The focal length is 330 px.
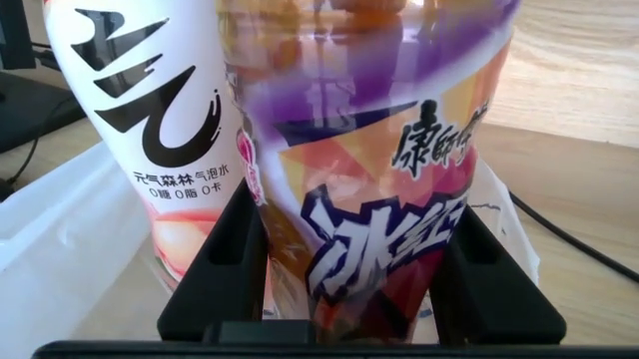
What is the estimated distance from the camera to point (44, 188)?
0.504 feet

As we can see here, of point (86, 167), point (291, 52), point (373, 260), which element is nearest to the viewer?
point (291, 52)

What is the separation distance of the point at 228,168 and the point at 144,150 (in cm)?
2.6

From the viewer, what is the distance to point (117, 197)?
0.157 meters

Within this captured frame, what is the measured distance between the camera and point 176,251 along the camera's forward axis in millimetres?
131

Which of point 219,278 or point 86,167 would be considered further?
point 86,167

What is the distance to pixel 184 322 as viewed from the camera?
6.5 cm

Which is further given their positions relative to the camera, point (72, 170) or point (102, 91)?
point (72, 170)

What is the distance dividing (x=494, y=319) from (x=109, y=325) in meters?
0.169

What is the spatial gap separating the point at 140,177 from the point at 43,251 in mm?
71

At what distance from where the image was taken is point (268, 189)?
2.96 inches

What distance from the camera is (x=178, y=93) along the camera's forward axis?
0.285 ft

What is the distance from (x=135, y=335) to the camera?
165 mm

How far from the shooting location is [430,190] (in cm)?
7.0

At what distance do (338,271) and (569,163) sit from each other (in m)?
0.310

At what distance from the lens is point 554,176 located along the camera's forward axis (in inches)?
10.96

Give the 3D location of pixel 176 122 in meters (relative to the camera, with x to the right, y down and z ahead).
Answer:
(-0.040, -0.016, 0.092)

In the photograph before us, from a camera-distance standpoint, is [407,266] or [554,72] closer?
[407,266]

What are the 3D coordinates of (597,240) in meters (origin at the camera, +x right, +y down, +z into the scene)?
(0.192, 0.041, 0.224)

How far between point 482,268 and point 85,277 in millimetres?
161

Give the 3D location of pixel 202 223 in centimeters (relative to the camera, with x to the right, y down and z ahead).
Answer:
(-4.4, 1.6, 12.2)

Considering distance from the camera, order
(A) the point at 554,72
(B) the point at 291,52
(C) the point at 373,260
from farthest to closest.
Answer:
(A) the point at 554,72
(C) the point at 373,260
(B) the point at 291,52

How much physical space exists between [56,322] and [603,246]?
31.4 cm
